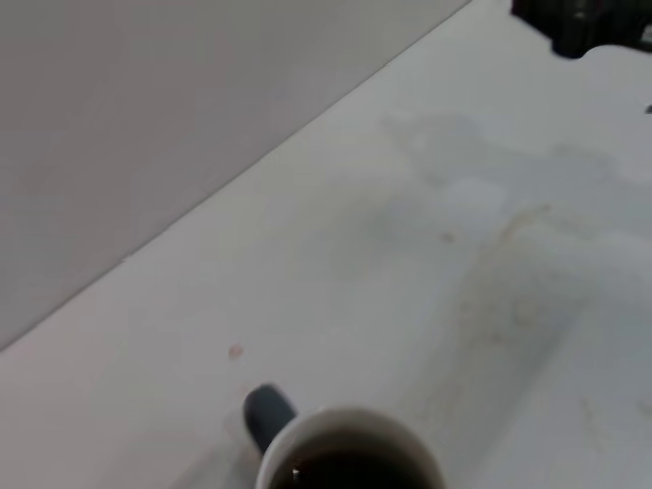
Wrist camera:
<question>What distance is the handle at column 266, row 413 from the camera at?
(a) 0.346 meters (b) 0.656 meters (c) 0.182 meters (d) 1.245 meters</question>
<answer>a</answer>
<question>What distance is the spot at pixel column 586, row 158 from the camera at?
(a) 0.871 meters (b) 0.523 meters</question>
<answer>b</answer>
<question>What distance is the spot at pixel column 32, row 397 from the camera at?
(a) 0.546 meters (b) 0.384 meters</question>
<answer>b</answer>
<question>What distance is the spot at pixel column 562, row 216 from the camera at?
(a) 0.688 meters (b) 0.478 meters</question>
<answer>b</answer>
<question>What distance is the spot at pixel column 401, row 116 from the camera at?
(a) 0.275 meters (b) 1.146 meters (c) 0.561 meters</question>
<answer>c</answer>
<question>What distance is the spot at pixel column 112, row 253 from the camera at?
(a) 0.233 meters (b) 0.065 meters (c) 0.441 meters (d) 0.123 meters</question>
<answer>c</answer>
